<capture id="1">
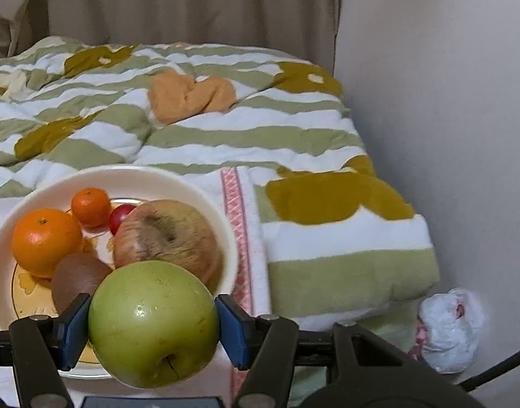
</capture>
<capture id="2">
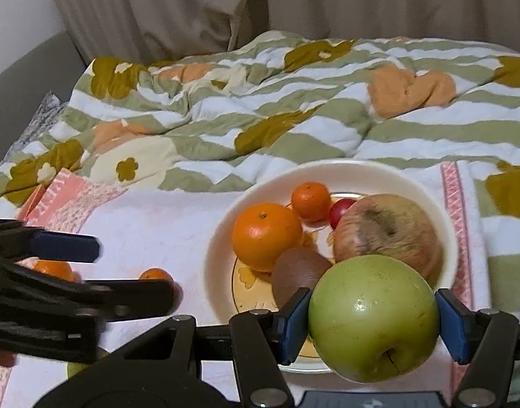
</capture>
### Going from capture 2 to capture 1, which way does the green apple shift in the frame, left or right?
left

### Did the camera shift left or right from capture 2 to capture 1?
right

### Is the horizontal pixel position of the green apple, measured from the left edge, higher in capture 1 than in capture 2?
no

